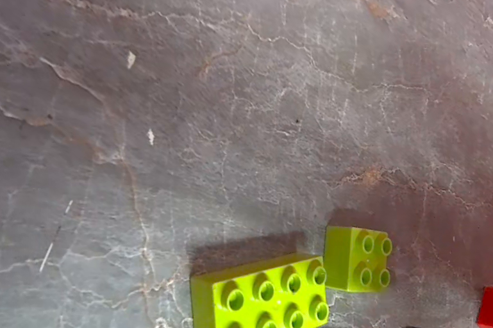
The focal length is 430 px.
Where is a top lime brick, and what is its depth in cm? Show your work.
Pixel: (356, 249)
Opposite edges: (356, 291), (359, 228)
Apparent size = √((359 − 356)² + (291 − 228)²) = 63 px
Physical size ≈ 3.1 cm
Depth = focal length × physical size / apparent size = 430 × 3.1 / 63 = 21.2 cm
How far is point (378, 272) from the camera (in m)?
0.234
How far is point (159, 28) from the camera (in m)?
0.180
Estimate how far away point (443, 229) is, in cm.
32.1
